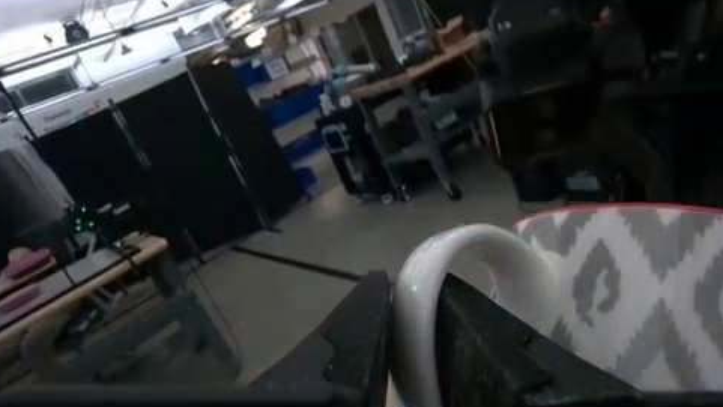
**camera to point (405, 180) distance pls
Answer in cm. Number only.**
399.6

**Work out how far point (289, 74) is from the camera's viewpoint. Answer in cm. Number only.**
550.3

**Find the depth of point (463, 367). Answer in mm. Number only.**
79

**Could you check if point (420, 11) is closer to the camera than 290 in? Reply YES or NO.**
YES.

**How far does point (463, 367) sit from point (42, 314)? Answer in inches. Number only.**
101.0

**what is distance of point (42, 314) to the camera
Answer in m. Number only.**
2.159

